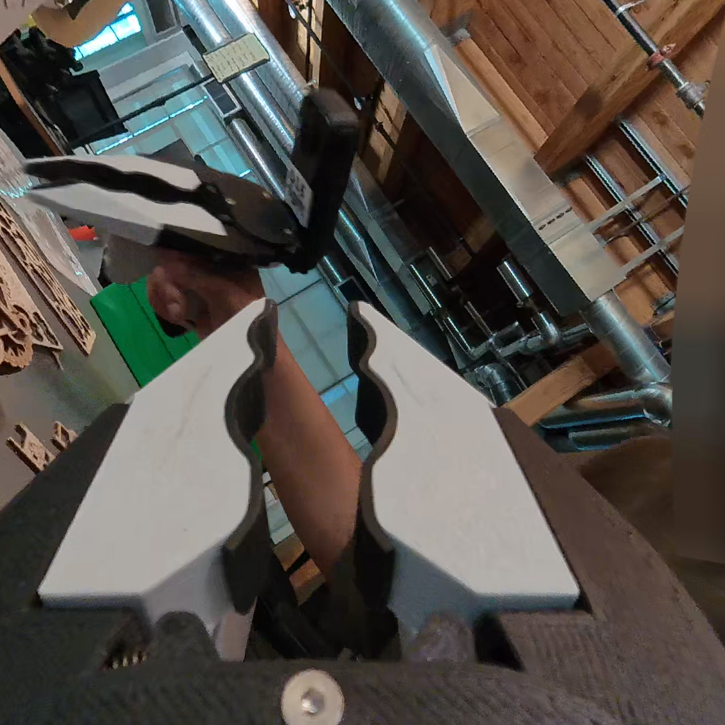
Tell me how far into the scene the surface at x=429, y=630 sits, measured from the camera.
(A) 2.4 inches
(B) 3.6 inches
A
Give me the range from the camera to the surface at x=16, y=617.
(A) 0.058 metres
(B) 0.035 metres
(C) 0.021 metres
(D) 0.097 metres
A
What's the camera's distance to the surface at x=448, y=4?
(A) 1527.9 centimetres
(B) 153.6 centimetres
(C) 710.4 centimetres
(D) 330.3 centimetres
D
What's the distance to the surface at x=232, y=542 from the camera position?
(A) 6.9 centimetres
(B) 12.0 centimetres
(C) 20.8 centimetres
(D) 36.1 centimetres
A
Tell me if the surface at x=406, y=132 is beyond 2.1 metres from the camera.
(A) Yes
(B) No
A
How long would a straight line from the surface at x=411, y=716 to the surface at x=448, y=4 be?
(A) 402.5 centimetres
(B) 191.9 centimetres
A
